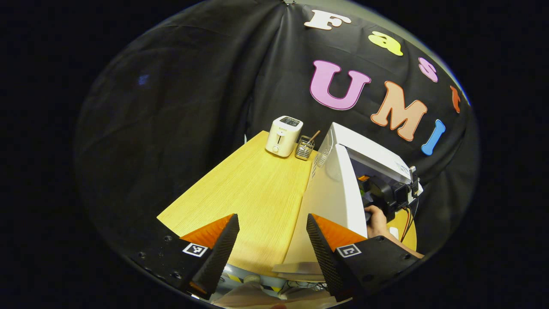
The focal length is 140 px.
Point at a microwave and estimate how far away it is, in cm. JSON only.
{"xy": [369, 154], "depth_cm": 32.3}
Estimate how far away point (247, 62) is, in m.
0.534
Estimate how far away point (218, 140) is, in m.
0.665
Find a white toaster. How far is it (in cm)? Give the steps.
Pixel: (283, 135)
Opposite edges: (270, 131), (296, 141)
Span in the image = √((296 − 270)² + (141 − 131)²) = 28 px
Physical span ≈ 12.3 cm
Depth = focal length × physical span / span in the image = 140 × 12.3 / 28 = 61.5 cm
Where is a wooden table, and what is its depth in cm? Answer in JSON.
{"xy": [253, 189], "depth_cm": 41.8}
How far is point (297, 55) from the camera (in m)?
0.563
